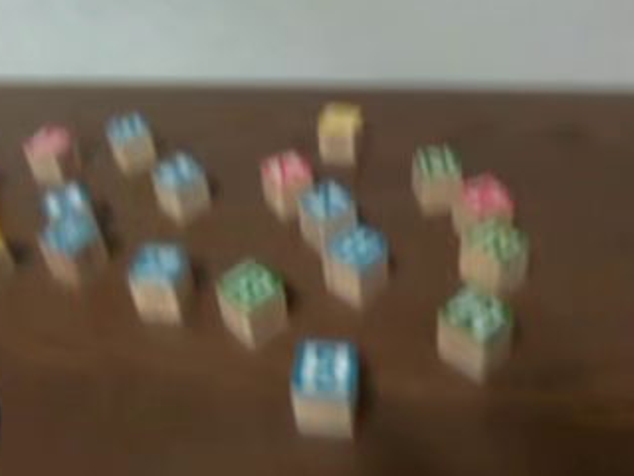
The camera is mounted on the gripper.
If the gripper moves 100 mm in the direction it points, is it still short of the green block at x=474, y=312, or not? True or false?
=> True
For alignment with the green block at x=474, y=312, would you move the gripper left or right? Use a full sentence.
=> With respect to the fingers, the green block at x=474, y=312 is located on the right.
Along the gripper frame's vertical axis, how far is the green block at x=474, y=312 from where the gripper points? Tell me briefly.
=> You'd move 142 mm down.
